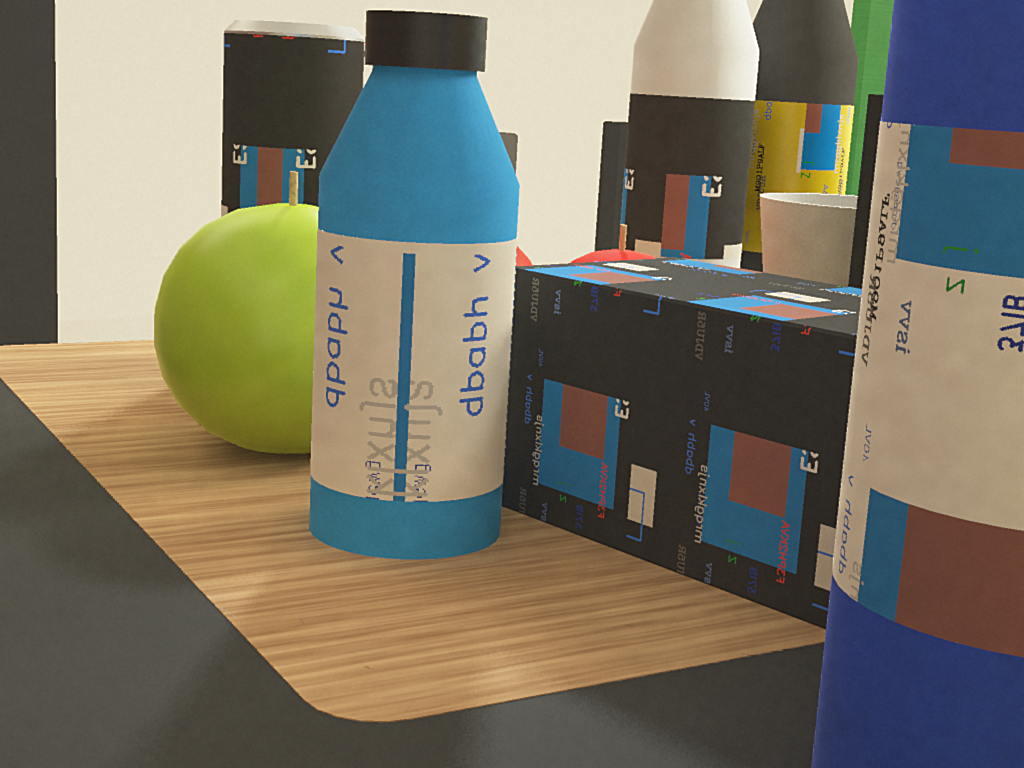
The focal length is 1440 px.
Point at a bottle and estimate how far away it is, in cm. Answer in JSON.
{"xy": [414, 301], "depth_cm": 34.4}
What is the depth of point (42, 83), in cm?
214.4
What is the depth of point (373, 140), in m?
0.344
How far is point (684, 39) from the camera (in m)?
0.663
